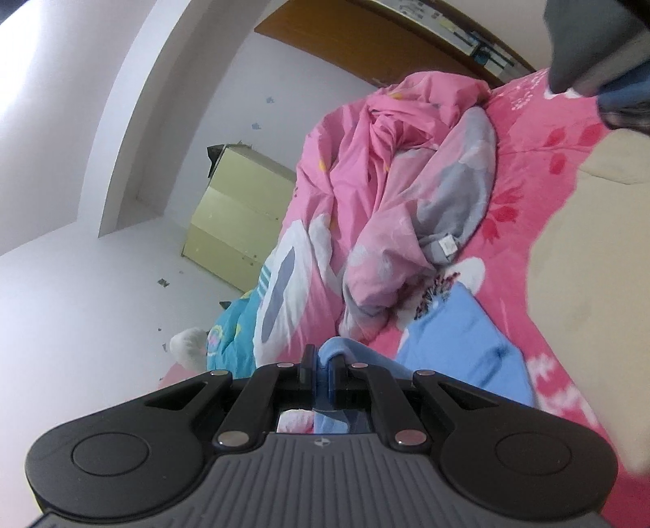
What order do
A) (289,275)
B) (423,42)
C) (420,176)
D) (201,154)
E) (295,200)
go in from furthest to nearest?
(201,154)
(423,42)
(295,200)
(289,275)
(420,176)

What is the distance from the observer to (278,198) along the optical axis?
2227 millimetres

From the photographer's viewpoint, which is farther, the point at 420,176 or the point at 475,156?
the point at 420,176

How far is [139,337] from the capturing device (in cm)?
162.7

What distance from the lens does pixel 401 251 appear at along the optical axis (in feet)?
1.766

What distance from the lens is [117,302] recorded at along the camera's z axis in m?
1.715

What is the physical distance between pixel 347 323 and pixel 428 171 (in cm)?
39.2

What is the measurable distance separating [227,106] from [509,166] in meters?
2.564

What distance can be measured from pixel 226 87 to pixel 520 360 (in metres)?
2.861

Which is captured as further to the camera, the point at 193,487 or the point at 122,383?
the point at 122,383

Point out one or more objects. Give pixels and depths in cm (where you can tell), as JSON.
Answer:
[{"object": "crumpled pink quilt", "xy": [386, 171], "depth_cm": 78.9}, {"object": "beige garment", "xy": [588, 252]}]

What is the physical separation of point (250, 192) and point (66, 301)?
1.578m

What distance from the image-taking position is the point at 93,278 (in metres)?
1.725

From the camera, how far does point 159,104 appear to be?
7.205ft

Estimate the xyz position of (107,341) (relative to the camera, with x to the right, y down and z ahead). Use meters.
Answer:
(-1.285, 0.372, 1.456)

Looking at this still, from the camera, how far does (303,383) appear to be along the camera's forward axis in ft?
0.299

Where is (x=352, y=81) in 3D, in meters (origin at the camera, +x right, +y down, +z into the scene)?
(0.238, -1.628, 2.115)

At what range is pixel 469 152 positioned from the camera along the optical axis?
1.769 feet
